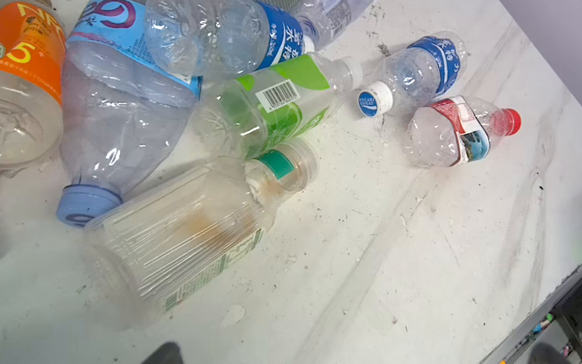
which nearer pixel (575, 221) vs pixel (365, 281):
Pixel (365, 281).
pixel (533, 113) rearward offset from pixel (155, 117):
20.3 cm.
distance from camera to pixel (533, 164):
44.7 cm.
